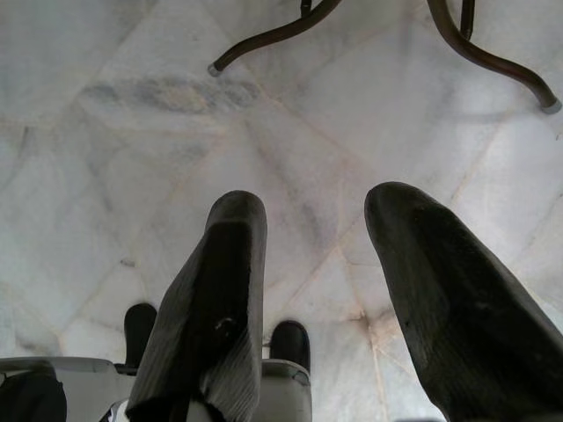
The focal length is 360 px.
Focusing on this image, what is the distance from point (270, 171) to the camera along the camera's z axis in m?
0.674

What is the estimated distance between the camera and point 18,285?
714mm

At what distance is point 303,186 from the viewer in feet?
2.171

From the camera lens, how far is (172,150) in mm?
707

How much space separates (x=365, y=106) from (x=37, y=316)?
0.755 metres

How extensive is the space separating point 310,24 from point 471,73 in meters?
0.326

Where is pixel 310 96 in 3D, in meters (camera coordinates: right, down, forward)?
(0.064, -0.211, 0.682)

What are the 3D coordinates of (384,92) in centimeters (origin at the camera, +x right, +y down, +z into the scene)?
(20.1, -21.3, 66.3)

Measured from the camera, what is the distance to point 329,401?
604 millimetres

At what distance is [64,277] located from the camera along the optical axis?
0.701 metres

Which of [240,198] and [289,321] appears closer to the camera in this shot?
[240,198]

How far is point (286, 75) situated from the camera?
694 mm

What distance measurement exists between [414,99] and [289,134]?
24.0 centimetres

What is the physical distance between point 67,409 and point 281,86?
593 mm

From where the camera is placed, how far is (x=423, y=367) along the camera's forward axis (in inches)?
2.78

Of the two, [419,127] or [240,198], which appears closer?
[240,198]

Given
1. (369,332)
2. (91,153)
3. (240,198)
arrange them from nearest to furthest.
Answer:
(240,198), (369,332), (91,153)

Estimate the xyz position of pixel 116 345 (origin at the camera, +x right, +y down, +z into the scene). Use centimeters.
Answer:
(-30.2, 26.1, 66.6)

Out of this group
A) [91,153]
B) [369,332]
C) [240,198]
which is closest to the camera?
[240,198]

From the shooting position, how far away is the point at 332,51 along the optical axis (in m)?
0.686

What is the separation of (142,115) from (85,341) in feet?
1.499

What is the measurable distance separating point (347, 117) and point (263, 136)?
0.162 meters

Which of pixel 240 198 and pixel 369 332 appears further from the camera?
pixel 369 332
